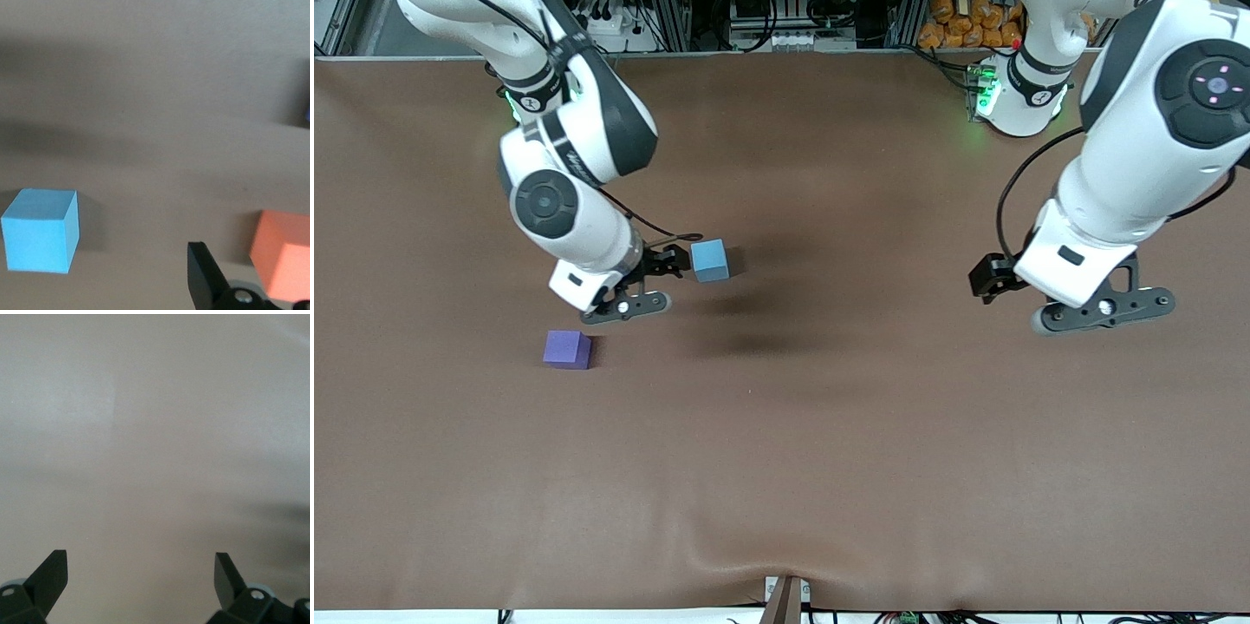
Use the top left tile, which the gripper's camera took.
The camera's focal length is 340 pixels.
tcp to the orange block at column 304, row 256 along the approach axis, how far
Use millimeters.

115 mm

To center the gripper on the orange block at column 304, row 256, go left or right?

right

